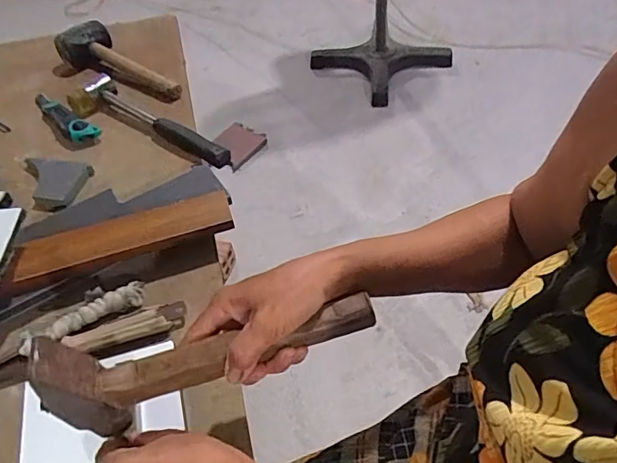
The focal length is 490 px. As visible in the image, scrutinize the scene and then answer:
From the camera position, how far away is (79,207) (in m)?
0.60

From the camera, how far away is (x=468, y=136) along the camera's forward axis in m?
1.42

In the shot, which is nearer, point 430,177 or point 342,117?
point 430,177

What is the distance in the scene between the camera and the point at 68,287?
1.820 feet

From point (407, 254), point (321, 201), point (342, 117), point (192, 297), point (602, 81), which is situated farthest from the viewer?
point (342, 117)

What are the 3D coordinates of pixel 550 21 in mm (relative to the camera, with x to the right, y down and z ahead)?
(842, -730, 1707)

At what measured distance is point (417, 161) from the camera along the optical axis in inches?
54.95

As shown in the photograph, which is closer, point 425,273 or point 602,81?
point 602,81

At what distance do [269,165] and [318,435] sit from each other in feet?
2.51

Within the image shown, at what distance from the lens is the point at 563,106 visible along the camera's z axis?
1.43 metres

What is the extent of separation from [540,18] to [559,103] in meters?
0.47

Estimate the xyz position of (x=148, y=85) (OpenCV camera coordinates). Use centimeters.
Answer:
(-25.6, -23.3, 78.4)

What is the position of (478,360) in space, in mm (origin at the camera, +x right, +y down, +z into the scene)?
(109, 83, 317)

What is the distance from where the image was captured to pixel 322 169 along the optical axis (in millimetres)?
1420

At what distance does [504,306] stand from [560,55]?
159.2 cm

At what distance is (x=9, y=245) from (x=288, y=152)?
103.1cm

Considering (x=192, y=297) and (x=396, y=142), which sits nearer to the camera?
(x=192, y=297)

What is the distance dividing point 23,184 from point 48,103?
15.7cm

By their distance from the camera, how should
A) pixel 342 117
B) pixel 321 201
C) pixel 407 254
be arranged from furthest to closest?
pixel 342 117 > pixel 321 201 > pixel 407 254

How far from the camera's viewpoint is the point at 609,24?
5.450 ft

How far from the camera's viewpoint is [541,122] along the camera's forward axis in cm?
139.4

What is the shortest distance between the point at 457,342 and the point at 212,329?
0.81m

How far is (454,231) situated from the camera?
0.42 m
